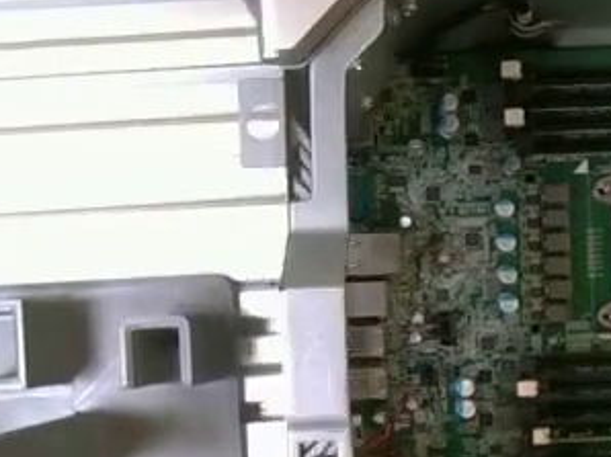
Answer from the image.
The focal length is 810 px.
The motherboard located at column 450, row 253 is at a depth of 35 cm.
The straight-line distance between the spot at pixel column 398, row 193 and the motherboard located at column 450, row 253 is 3 cm.
The spot at pixel column 372, row 374 lies at roughly 34 cm from the camera.
The estimated depth of the spot at pixel column 396, row 35 from the camera is 33 cm.
The estimated depth of the spot at pixel column 409, row 130 from the camera is 36 cm.
The spot at pixel column 376, row 320 appears at a camera distance of 34 cm.
The 3D distance between the spot at pixel column 372, row 374 and the spot at pixel column 409, row 130 comes to 11 cm.
